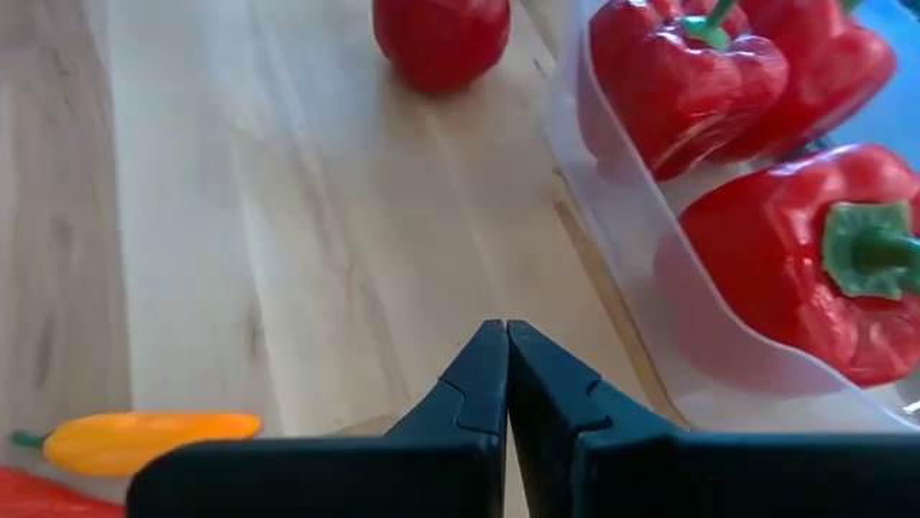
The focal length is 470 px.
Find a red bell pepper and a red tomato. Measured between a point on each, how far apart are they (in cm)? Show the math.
Red bell pepper: at (841, 58), depth ≈ 17.2 cm
Red tomato: at (442, 36), depth ≈ 20.7 cm
Difference in the image plane ≈ 15.3 cm
Depth difference = 20.7 - 17.2 = 3.5 cm
Distance = √(difference in the image plane² + depth difference²) = √(15.3² + 3.5²) = 15.7 cm
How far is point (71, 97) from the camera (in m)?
0.20
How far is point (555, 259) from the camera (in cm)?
21.0
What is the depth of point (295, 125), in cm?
21.7
